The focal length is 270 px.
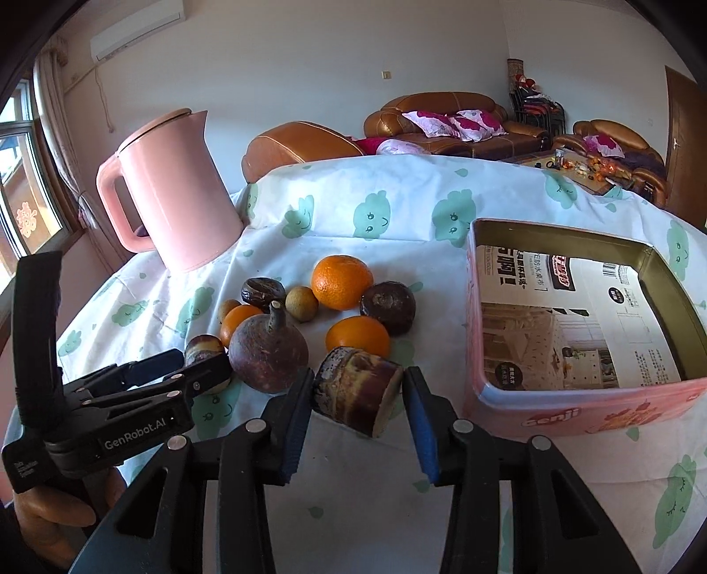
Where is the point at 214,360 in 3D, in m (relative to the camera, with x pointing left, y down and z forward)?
(0.091, 0.036, 0.155)

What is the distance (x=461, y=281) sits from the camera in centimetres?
21.1

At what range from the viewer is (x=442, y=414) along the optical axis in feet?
0.27

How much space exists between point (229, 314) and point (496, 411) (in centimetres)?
18.4

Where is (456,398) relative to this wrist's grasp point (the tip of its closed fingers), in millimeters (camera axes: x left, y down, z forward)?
(-56, 18, 13)

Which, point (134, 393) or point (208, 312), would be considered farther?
point (208, 312)

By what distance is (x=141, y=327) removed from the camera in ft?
0.82

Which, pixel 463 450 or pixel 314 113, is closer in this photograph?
pixel 463 450

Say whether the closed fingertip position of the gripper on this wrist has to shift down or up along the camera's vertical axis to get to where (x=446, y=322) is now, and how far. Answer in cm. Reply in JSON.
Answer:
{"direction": "up", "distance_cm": 2.4}

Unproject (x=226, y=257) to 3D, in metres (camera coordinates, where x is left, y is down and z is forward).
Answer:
(0.166, -0.060, 0.316)

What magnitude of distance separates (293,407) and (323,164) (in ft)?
1.08

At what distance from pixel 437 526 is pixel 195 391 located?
15.0cm

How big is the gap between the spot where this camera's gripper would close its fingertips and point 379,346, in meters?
0.03

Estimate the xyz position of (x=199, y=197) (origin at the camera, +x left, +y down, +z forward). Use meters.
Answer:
(0.205, -0.140, 0.291)

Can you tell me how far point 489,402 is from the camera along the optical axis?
100mm

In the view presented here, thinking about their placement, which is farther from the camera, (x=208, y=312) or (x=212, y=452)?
(x=208, y=312)

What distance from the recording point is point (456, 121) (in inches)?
78.28

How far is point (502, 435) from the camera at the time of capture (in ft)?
0.39

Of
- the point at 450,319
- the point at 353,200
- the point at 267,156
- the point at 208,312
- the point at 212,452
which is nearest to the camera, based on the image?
the point at 212,452

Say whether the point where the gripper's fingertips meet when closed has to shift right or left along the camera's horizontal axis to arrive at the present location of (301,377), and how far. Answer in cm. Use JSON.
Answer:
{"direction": "left", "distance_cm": 2.4}

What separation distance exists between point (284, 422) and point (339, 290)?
0.406 ft

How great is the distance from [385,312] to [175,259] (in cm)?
31.4

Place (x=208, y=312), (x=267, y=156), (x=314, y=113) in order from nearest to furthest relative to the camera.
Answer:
(x=208, y=312), (x=267, y=156), (x=314, y=113)

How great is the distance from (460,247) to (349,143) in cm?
107.0

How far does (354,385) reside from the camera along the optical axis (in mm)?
102

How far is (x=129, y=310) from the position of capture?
0.29m

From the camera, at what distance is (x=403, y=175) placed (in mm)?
273
